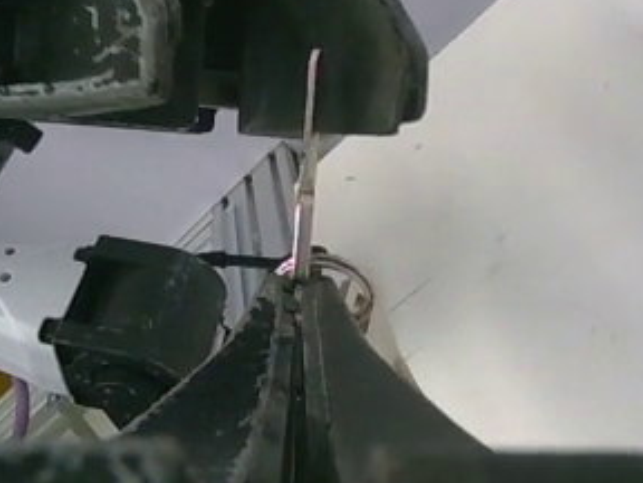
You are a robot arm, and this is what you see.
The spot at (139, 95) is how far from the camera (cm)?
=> 12.9 centimeters.
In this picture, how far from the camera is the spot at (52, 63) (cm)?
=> 16.0 centimeters.
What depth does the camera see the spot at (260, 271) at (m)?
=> 0.628 meters.
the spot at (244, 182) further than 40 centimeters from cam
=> Yep.
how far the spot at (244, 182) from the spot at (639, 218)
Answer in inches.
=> 16.5 inches.
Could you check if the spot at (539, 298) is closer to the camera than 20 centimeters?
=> Nope.
